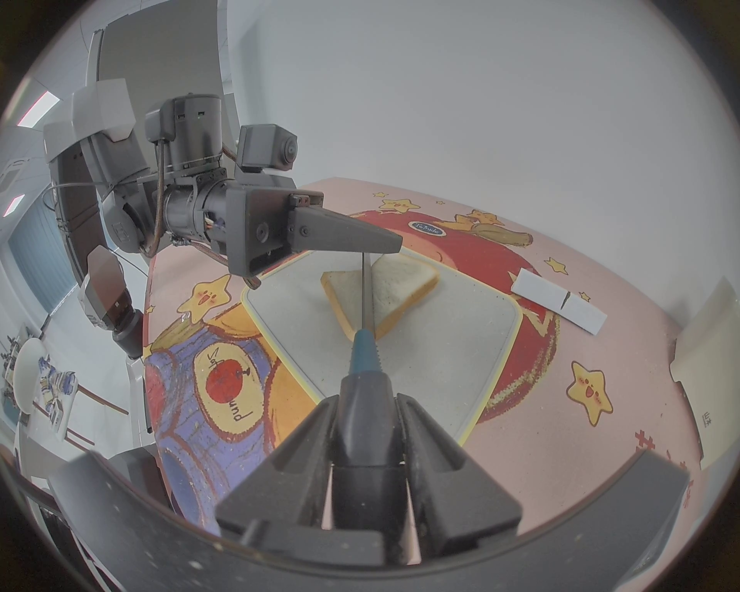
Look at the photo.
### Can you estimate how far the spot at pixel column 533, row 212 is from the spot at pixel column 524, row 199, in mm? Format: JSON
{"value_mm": 31}

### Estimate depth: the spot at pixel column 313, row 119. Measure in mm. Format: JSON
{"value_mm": 516}

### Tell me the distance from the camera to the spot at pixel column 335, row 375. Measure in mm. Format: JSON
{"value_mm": 141}

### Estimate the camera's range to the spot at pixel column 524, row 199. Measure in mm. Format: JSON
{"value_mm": 298}

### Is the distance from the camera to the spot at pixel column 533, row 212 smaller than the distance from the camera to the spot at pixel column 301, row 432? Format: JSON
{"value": false}

